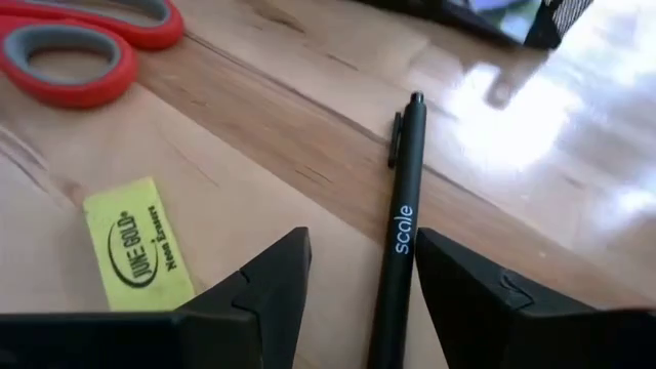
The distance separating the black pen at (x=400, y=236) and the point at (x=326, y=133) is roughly 5.0 centimeters.
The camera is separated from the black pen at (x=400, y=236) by 10.8 centimeters.
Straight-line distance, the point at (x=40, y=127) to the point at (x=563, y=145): 20.8 centimeters.
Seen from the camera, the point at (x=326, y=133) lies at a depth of 13.1 centimeters.
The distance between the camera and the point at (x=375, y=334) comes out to 9.4 centimeters.
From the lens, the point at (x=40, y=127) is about 11.3 centimeters away.
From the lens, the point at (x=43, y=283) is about 9.0 centimeters away.
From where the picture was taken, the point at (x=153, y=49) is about 13.9 centimeters away.
